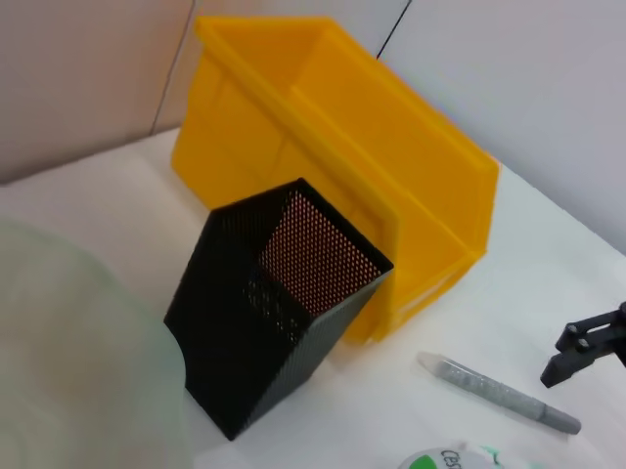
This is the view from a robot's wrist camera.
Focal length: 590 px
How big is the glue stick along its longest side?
~127 mm
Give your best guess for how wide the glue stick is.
~17 mm
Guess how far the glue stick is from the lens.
~426 mm
